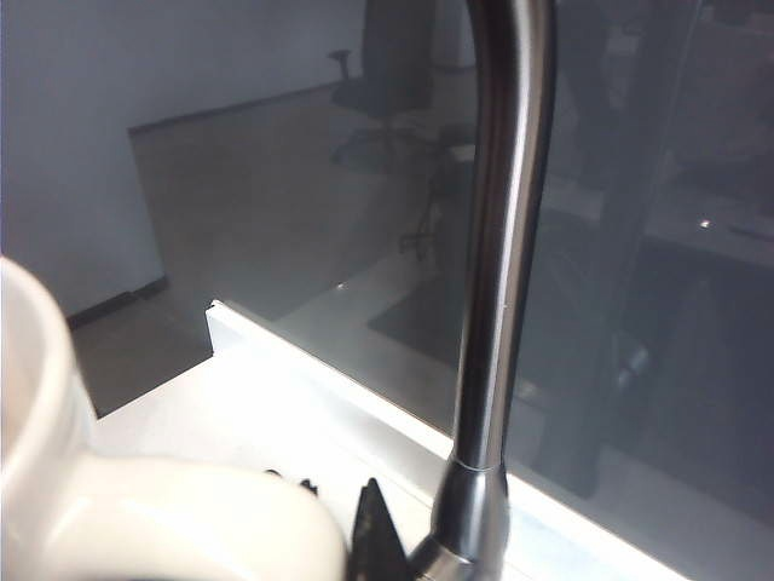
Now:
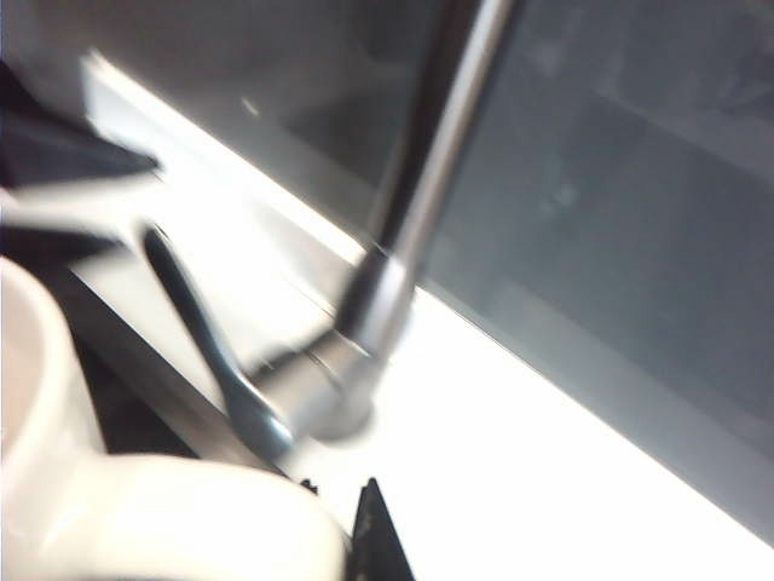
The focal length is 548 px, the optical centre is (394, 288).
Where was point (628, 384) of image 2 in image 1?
[744, 560]
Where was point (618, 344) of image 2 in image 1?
[722, 519]
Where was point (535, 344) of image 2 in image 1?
[638, 525]
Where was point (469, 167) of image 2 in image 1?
[532, 364]
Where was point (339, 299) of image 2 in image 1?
[433, 509]
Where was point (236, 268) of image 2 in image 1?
[340, 471]
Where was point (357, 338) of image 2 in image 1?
[455, 547]
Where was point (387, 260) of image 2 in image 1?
[469, 472]
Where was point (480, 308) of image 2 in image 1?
[575, 491]
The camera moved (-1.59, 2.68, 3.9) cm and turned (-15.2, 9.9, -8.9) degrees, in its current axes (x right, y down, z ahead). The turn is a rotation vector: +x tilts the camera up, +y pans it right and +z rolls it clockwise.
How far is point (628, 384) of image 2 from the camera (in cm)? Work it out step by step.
Same point in image 1: (744, 560)
Lens distortion: small
Without the rotation = (744, 560) rotated by (15.2, -9.9, 8.9) degrees = (571, 418)
Disparity in x = 571 - 628 = -57 px
Pixels from centre = 571 - 394 = 177 px
Depth = (focal length · move right - pixels from centre · move ahead) / disparity = (548 · (-1.59) - 177 · 3.9) / (-57) = (-871.32 - 690.3) / (-57) = -1561.62 / (-57) = 27.4 cm
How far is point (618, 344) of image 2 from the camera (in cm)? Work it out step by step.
Same point in image 1: (722, 519)
Lens distortion: small
Without the rotation = (722, 519) rotated by (15.2, -9.9, 8.9) degrees = (563, 385)
Disparity in x = 563 - 618 = -55 px
Pixels from centre = 563 - 394 = 169 px
Depth = (focal length · move right - pixels from centre · move ahead) / disparity = (548 · (-1.59) - 169 · 3.9) / (-55) = (-871.32 - 659.1) / (-55) = -1530.42 / (-55) = 27.8 cm
